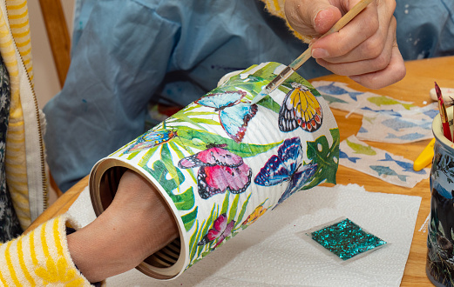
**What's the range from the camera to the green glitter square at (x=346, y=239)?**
68.8 centimeters.

